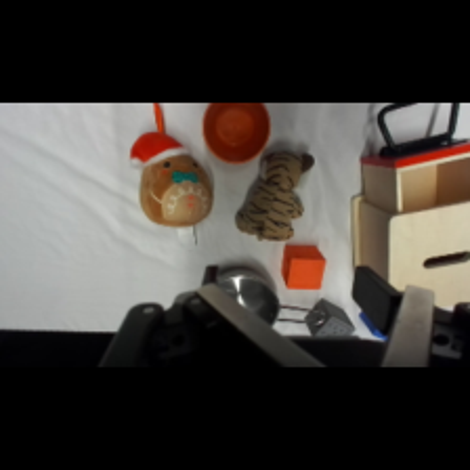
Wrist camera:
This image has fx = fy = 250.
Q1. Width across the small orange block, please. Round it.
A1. 6 centimeters

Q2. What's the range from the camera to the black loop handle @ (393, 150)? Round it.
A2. 33 centimeters

